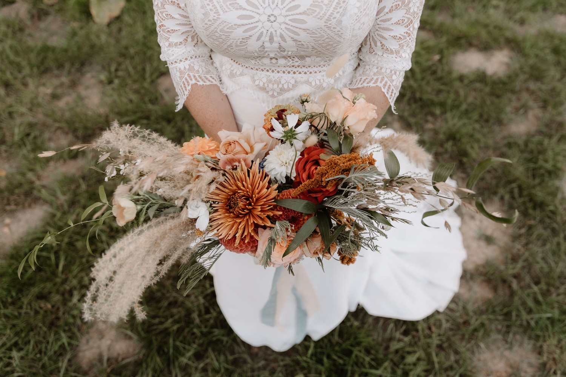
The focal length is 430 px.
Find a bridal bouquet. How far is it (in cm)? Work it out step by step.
Location: (256, 197)
Endpoints: (28, 255), (507, 160)
Size in pixels = √((507 - 28)² + (255 - 160)²) = 488 px
True size ≈ 65.8 cm
Distance from the camera = focal length × true size / size in pixels = 430 × 65.8 / 488 = 58.0 cm
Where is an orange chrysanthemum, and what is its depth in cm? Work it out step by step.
Location: (243, 204)
Endpoints: (225, 238), (259, 164)
Size in pixels = √((259 - 225)² + (238 - 164)²) = 81 px
True size ≈ 10.6 cm
Distance from the camera = focal length × true size / size in pixels = 430 × 10.6 / 81 = 56.3 cm
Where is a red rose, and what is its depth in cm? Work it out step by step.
Location: (308, 173)
Endpoints: (306, 148), (317, 203)
Size in pixels = √((317 - 306)² + (203 - 148)²) = 56 px
True size ≈ 7.4 cm
Distance from the camera = focal length × true size / size in pixels = 430 × 7.4 / 56 = 56.8 cm
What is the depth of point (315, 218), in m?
0.575
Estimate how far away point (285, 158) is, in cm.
57.7
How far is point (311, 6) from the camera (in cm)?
67.5
